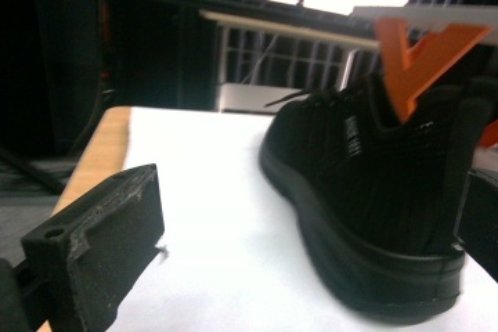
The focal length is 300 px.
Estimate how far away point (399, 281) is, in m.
0.154
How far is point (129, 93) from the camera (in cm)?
188.1
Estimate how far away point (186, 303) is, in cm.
15.4
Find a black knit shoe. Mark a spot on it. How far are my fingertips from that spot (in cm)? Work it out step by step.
Where the fingertips would meet: pixel (306, 186), depth ≈ 11.4 cm
Black knit shoe: pixel (367, 172), depth ≈ 18.8 cm
Forward = object depth - fingertip depth = 18.8 - 11.4 = 7.4 cm
Right of the fingertips ≈ 4.4 cm
Down from the fingertips ≈ -0.4 cm
Distance = sqrt(forward^2 + right^2 + down^2) = sqrt(7.4^2 + 4.4^2 + (-0.4)^2) = 8.6 cm
